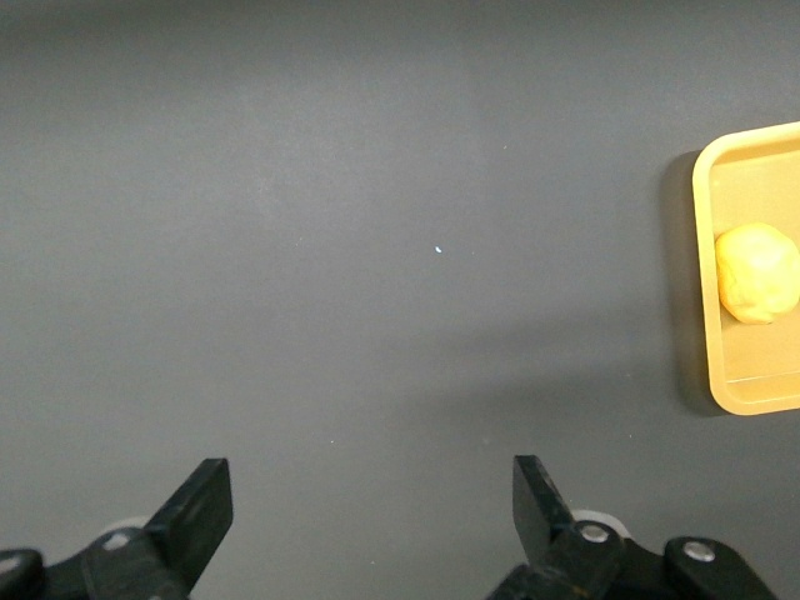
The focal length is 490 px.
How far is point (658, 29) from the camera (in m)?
0.438
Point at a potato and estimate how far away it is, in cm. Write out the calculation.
Pixel: (755, 271)
Endpoints: (757, 223), (757, 324)
Size in pixels = 324 - 223 = 101 px
Physical size ≈ 9.1 cm
Depth = focal length × physical size / size in pixels = 490 × 9.1 / 101 = 44.1 cm
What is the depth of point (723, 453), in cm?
48.2
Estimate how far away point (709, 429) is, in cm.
48.0
